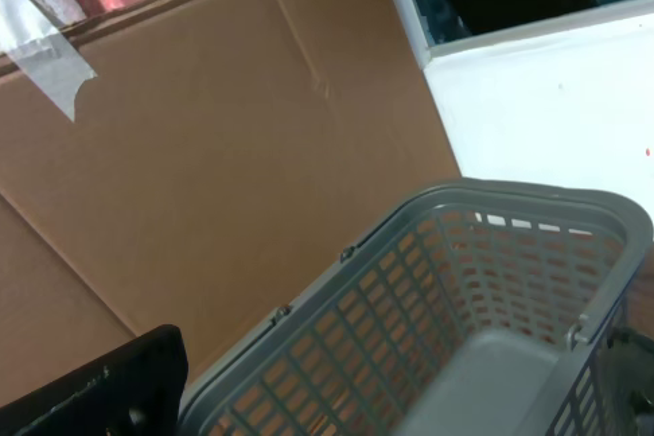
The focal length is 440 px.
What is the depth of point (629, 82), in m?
0.601
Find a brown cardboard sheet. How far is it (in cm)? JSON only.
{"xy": [249, 140], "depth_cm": 56.7}
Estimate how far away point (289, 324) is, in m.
0.463
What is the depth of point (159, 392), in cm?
8.5
